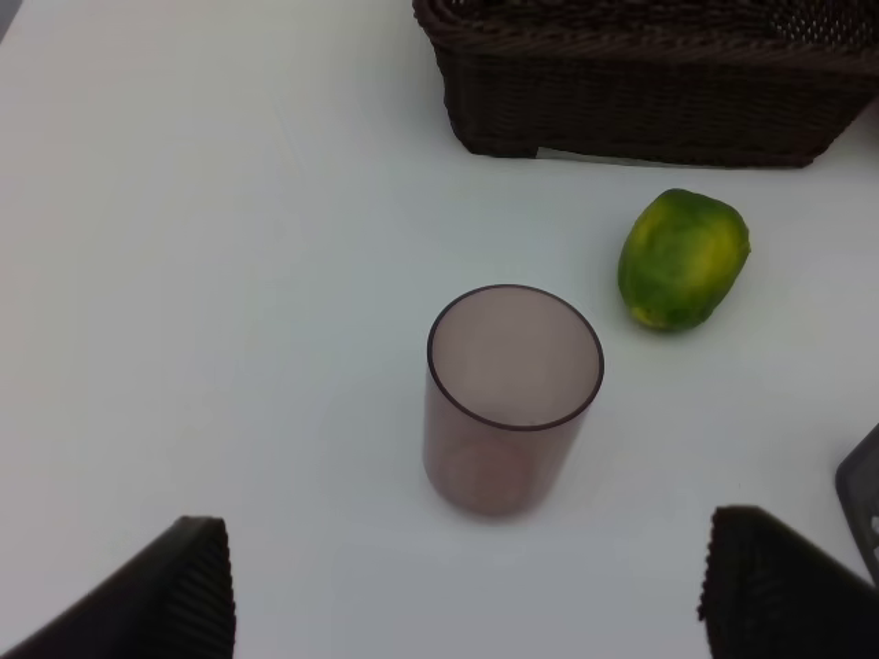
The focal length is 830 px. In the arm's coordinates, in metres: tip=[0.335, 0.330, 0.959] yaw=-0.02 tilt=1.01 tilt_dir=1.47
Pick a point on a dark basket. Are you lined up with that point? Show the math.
Dark basket: at (646, 84)
Where the gripper would land if lowered vertically: below the picture
Gap right in the picture ≈ 0.136 m
Gap up in the picture ≈ 0.341 m
Picture right, in the arm's axes = (cos(yaw), sin(yaw)) = (cos(-0.02), sin(-0.02)) = (1.000, -0.020)
Picture up, in the arm's axes = (-sin(yaw), cos(yaw)) = (0.020, 1.000)
Move = gap right × picture right + gap up × picture up = 0.136 × (1.000, -0.020) + 0.341 × (0.020, 1.000) = (0.143, 0.338) m
Goal = tip + move = (0.335, 0.330) + (0.143, 0.338) = (0.478, 0.668) m
Distance to move = √(0.143² + 0.338²) = 0.367 m
Lined up (within 0.02 m)? 0.367 ≥ 0.02, so no
